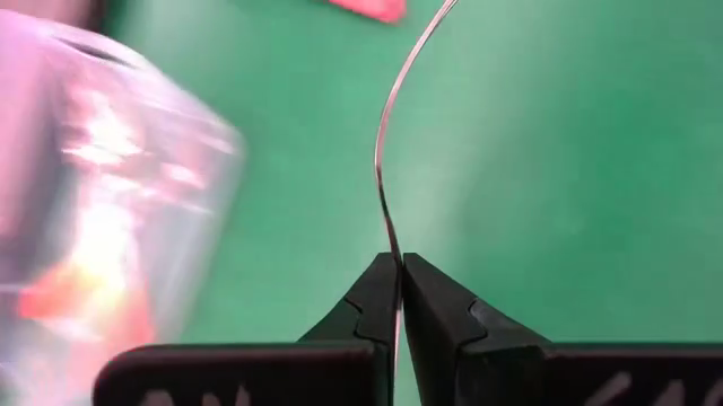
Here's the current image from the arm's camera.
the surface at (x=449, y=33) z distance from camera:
202 millimetres.
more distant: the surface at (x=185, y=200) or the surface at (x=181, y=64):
The surface at (x=181, y=64).
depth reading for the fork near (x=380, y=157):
203 millimetres.
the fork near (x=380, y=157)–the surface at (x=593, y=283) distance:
120 millimetres.
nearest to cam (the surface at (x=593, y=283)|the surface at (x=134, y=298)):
The surface at (x=593, y=283).
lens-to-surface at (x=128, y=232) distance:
229 millimetres.
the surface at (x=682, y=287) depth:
154 millimetres.
